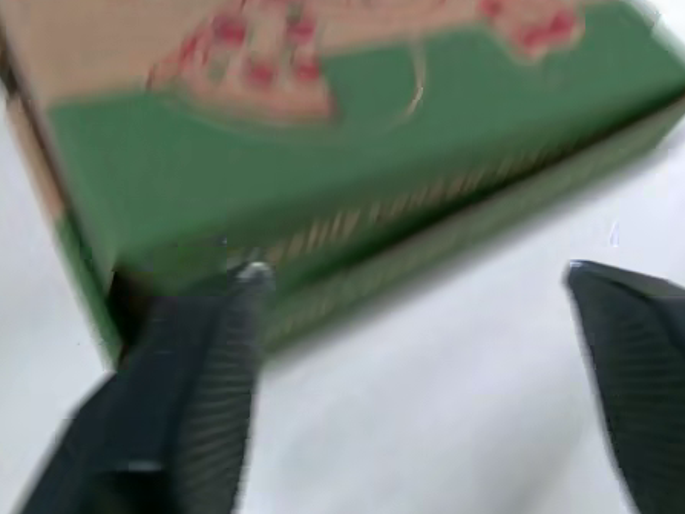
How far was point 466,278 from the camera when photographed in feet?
0.691

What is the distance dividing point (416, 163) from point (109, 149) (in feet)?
0.234

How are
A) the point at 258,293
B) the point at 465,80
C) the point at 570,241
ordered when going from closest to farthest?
the point at 258,293
the point at 465,80
the point at 570,241

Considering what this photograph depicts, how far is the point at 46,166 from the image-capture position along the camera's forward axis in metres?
0.146

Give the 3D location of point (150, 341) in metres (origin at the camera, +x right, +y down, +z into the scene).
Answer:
(-0.023, 0.010, 0.075)

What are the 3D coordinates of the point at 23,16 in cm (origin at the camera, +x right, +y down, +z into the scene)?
(-7.9, -6.0, 14.9)

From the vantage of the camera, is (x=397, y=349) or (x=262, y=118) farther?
(x=397, y=349)

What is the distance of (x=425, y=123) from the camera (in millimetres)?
156

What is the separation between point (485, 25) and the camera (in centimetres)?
18.6

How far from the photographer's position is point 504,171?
180 mm

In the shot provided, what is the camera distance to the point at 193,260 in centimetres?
13.1

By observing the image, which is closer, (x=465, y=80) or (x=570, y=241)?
(x=465, y=80)

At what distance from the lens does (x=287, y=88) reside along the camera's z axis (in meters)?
0.153

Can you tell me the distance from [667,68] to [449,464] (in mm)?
149

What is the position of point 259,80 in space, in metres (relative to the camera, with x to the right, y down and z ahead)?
(-0.021, -0.045, 0.152)

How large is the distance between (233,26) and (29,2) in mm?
51

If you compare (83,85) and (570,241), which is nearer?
(83,85)

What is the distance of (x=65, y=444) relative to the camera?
0.229 feet

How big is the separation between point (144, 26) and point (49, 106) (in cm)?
3.5

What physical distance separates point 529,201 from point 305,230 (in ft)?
0.312

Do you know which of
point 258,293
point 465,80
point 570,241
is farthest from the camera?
point 570,241

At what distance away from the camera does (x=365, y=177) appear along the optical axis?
0.471 feet

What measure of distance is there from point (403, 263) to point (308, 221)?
0.055 meters
